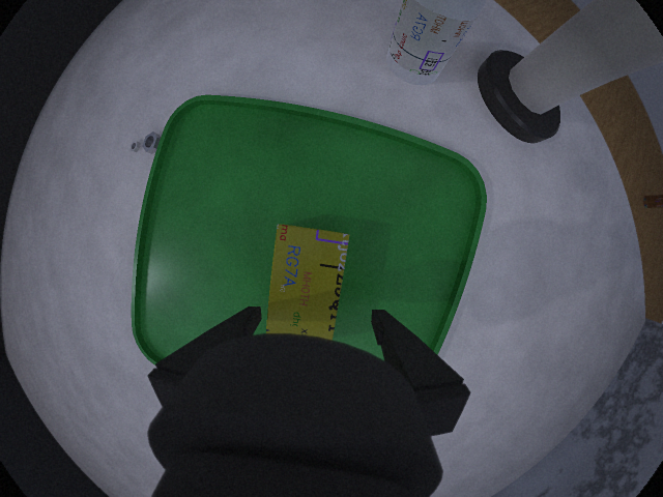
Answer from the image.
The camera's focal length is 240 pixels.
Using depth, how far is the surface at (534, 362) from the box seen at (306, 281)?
0.241 m
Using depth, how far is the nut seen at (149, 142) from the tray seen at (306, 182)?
0.151 m
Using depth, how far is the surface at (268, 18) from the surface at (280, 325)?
0.261 m
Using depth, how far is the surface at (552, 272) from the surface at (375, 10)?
0.291 m
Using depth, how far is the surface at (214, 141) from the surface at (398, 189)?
0.139 m
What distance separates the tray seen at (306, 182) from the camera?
0.159 m
